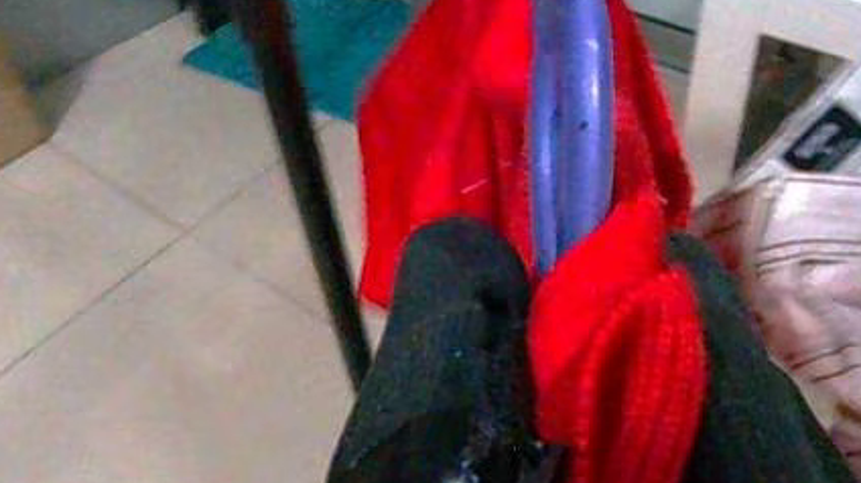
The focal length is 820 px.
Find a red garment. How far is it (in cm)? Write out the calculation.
Pixel: (616, 335)
Edges: (546, 438), (698, 430)
Apparent span = sqrt((698 - 546)^2 + (438 - 430)^2) = 152 px
Physical span: about 1.1 cm
Depth = focal length * physical span / apparent span = 820 * 1.1 / 152 = 5.9 cm
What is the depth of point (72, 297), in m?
1.041
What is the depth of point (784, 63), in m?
0.766
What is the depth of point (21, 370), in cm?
96.9
